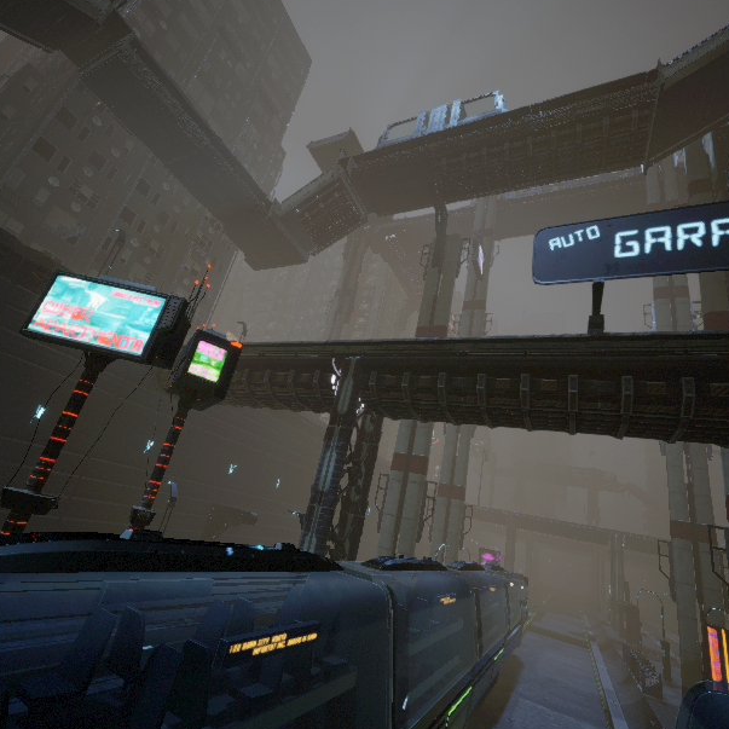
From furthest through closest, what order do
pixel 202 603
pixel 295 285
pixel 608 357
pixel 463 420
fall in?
pixel 295 285 > pixel 202 603 > pixel 463 420 > pixel 608 357

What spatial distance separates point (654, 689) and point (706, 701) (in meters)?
27.1

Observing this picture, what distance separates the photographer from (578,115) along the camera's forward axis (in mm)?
22066

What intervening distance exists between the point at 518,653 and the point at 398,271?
153 ft

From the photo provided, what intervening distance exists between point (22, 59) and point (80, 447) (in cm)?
5300

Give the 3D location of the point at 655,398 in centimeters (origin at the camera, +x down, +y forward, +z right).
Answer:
(97, 1110, 828)

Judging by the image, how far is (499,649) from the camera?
1864cm

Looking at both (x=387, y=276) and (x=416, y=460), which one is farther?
(x=387, y=276)

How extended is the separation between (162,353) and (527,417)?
10.8 meters

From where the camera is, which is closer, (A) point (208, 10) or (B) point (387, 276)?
(A) point (208, 10)

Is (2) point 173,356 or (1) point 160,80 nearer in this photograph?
(2) point 173,356

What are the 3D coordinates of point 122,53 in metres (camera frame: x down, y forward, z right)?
(-16.92, 21.09, -13.18)

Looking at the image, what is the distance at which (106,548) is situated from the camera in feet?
12.4

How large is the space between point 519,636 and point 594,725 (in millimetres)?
6539

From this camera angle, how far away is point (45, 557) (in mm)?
3304

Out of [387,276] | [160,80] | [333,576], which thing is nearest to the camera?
[333,576]

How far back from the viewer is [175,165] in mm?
27569

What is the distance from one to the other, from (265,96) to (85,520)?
147 feet

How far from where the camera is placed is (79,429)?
1848cm

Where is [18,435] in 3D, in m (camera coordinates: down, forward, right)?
(3.08, 16.43, -14.90)

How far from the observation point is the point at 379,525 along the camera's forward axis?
74.9 feet

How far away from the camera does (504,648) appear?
20.2m

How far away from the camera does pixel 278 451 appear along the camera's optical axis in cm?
3100
